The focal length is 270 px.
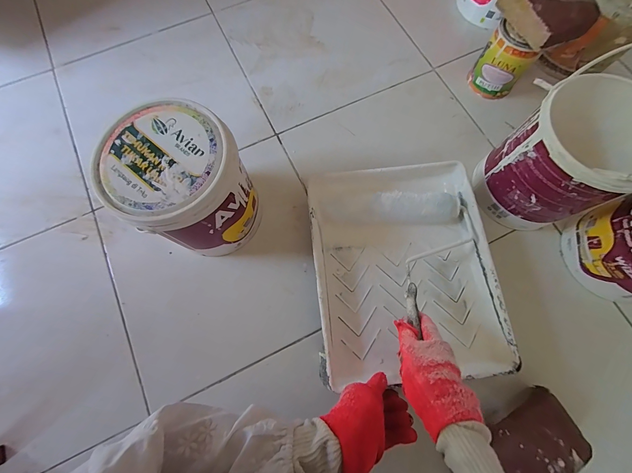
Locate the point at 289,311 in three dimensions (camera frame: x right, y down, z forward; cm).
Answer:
(-4.8, 13.6, 50.1)

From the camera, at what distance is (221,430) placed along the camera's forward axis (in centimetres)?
27.8

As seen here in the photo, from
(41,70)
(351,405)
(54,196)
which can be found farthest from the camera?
(41,70)

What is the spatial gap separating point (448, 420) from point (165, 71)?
878 mm

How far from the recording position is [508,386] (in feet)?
1.54

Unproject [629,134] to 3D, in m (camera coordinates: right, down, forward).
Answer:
(0.467, -0.152, 0.408)

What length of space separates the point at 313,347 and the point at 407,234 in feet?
0.85

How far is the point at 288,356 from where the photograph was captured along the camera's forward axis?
475mm

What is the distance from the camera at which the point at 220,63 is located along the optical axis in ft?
2.17

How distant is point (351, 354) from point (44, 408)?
51.5 centimetres

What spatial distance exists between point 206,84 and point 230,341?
59.4 cm

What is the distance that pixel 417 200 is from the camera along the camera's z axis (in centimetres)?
46.7

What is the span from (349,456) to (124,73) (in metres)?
0.89

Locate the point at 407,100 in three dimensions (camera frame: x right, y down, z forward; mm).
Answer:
(205, -306, 616)

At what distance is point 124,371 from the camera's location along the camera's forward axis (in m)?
0.47

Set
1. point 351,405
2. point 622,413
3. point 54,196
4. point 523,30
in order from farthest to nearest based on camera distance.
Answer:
point 54,196 > point 523,30 > point 622,413 > point 351,405

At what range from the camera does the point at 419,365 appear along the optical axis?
0.32 metres

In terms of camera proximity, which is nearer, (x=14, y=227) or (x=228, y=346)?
(x=228, y=346)

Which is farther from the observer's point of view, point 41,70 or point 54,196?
point 41,70

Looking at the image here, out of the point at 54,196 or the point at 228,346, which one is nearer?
the point at 228,346

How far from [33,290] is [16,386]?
0.17 meters

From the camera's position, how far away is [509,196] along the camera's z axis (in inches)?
18.48

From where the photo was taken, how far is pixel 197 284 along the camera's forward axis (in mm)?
513
